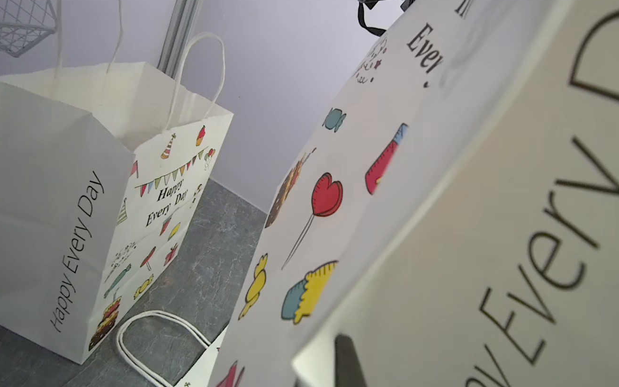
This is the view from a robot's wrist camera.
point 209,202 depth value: 724 mm
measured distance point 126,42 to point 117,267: 470 mm
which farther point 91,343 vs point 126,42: Point 126,42
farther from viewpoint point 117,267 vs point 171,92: Point 171,92
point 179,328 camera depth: 475 mm
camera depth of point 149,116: 461 mm
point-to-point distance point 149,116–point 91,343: 276 mm
